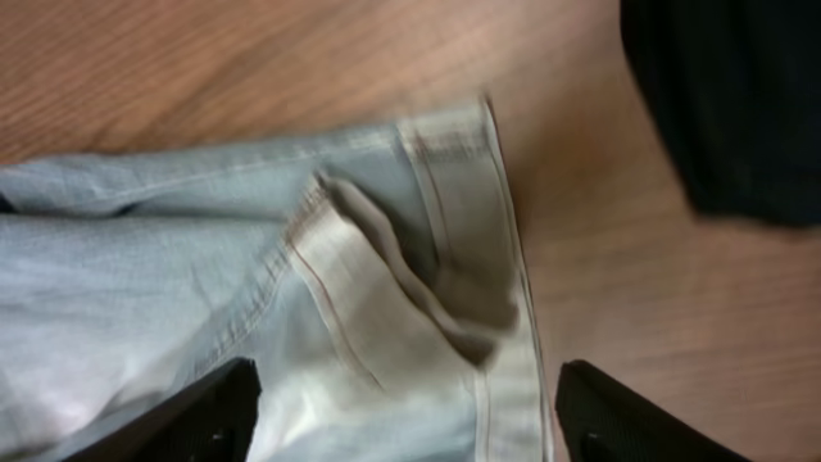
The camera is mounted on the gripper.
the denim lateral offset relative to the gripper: 1.9 inches to the left
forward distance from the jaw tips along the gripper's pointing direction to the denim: 4.2 inches
